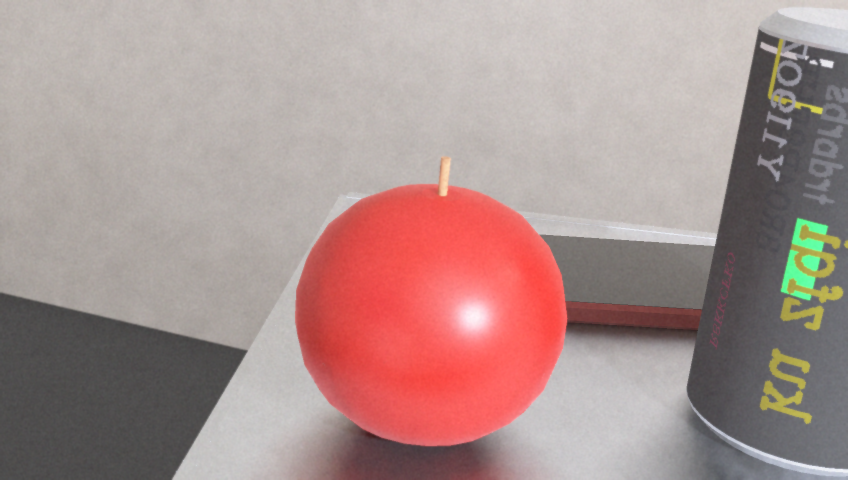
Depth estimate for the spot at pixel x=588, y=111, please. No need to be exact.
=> 2.6 metres
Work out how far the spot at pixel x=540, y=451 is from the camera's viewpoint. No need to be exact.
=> 0.3 metres
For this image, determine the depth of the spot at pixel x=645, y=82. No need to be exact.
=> 2.5 metres
